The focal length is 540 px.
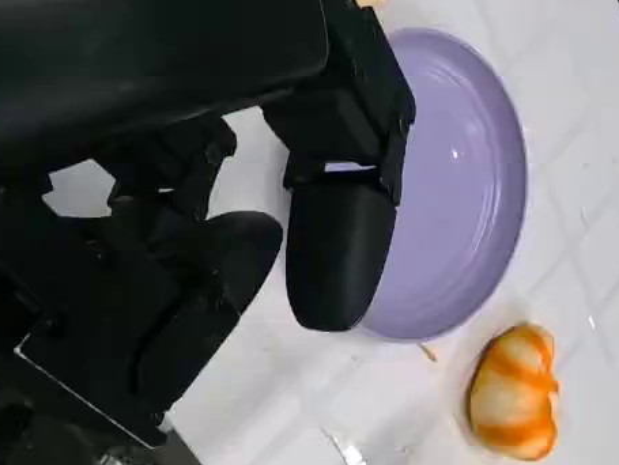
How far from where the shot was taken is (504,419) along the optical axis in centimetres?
37.7

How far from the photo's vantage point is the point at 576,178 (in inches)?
17.64

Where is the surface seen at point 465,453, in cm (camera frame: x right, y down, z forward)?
(11.7, 16.6, 40.2)

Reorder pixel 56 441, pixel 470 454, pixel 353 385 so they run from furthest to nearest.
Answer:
pixel 56 441
pixel 470 454
pixel 353 385

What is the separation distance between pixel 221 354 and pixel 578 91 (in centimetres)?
36.5

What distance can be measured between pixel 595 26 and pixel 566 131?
101mm

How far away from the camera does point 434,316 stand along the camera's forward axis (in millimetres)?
354

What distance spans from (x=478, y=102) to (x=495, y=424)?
229mm

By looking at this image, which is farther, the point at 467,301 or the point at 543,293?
the point at 543,293

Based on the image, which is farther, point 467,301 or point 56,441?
point 56,441

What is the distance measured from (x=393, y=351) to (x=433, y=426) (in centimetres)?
7.3

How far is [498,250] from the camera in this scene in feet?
1.228

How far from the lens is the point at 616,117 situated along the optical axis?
47.5 cm

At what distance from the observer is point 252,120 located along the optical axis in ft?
0.922

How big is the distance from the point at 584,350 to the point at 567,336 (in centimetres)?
3.2

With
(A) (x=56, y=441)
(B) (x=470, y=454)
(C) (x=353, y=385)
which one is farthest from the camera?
(A) (x=56, y=441)

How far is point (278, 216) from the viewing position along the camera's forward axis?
29.4cm

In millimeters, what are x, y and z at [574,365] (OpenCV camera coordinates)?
(238, 120, 472)

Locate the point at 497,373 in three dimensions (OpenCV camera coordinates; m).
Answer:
(0.137, 0.103, 0.387)

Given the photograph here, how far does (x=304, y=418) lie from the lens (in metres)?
0.318

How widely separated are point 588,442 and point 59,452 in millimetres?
543

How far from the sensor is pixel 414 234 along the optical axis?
0.348m

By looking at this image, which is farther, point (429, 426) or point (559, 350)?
point (559, 350)
